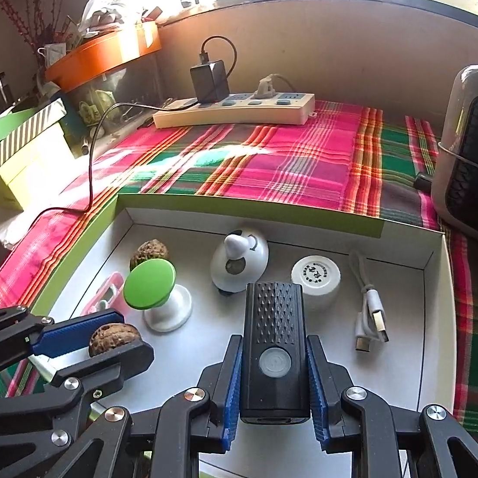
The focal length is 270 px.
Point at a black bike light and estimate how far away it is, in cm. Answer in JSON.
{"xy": [275, 349], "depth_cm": 10.7}
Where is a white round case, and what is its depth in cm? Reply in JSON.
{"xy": [315, 273], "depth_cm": 14.1}
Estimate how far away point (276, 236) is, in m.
0.173
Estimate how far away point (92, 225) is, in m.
0.169
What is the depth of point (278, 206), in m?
0.155
